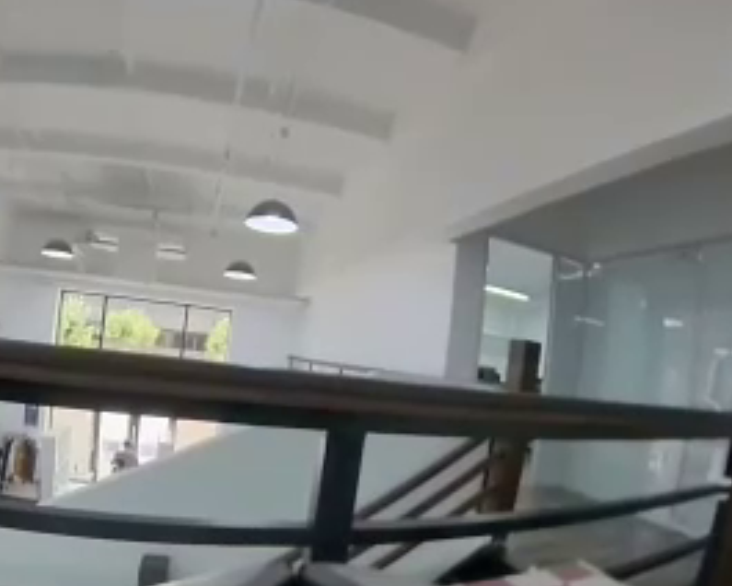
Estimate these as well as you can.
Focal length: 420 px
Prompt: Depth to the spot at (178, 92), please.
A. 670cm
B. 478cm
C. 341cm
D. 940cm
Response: C

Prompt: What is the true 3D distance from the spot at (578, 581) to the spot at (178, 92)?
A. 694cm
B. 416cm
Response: B

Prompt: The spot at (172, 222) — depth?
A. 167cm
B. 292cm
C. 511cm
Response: C

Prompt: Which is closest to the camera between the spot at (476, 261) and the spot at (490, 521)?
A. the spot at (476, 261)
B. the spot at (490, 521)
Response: B

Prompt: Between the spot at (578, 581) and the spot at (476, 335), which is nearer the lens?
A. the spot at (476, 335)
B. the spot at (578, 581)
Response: B

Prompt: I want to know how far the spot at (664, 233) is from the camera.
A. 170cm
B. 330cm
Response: B

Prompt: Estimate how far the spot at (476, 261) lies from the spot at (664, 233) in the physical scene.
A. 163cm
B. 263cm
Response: A

